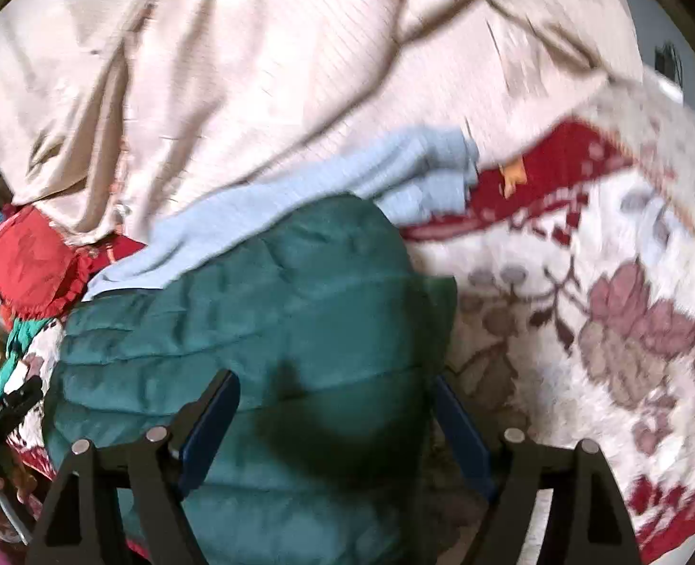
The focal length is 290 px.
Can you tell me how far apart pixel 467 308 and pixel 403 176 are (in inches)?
5.70

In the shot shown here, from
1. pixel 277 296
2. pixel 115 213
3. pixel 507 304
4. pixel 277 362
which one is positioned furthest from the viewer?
pixel 115 213

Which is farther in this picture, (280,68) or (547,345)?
(280,68)

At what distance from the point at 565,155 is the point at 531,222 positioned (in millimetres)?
123

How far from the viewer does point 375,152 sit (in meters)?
0.298

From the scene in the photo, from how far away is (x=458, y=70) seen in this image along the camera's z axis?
0.289 meters

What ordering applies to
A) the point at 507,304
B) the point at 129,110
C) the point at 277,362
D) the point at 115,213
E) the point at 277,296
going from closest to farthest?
1. the point at 277,362
2. the point at 277,296
3. the point at 507,304
4. the point at 129,110
5. the point at 115,213

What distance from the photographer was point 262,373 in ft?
0.442

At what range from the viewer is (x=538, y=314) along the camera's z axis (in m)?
0.188

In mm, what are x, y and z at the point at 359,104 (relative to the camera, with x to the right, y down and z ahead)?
(18, -226, 322)

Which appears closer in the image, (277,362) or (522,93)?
(277,362)

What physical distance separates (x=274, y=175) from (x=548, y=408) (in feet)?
1.272

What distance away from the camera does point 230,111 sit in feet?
1.183

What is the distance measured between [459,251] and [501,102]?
217mm

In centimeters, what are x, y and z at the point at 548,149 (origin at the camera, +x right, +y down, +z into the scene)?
(25.0, -16.7, 27.2)

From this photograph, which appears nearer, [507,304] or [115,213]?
[507,304]

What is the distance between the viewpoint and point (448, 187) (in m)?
0.279

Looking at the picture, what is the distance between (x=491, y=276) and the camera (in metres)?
0.226

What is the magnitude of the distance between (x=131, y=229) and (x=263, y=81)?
351 mm

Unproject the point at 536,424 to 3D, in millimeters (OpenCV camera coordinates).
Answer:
(120, 86, 140)

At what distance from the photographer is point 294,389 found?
0.125 metres

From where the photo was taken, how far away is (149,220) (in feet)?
1.399

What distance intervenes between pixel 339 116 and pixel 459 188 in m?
0.176
